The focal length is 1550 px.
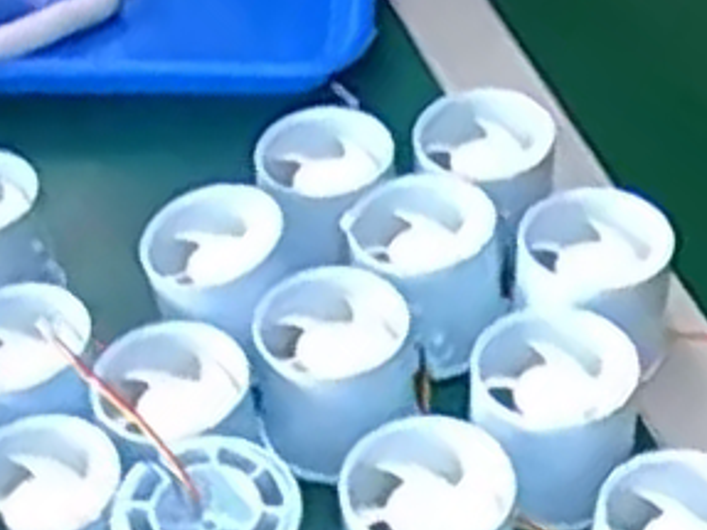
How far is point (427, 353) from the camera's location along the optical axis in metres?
0.537

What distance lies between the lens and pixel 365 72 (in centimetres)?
68.1

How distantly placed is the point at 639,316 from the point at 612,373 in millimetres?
35

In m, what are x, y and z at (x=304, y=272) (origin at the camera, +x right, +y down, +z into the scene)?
(-0.017, 0.003, 0.529)

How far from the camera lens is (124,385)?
1.643 feet

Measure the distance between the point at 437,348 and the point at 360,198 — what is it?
6.1 cm

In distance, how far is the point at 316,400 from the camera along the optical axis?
0.501 m

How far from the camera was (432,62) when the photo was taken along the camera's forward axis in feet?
2.228

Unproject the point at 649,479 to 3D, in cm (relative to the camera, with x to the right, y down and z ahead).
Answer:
(8.6, 6.3, 46.0)

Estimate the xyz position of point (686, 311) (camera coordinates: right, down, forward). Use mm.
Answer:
(118, 17, 563)

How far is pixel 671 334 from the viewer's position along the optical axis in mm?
562

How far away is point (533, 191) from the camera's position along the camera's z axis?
564 mm

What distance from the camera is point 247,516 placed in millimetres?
451

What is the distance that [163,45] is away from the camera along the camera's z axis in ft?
2.358

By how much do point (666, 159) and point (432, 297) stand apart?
0.223 meters
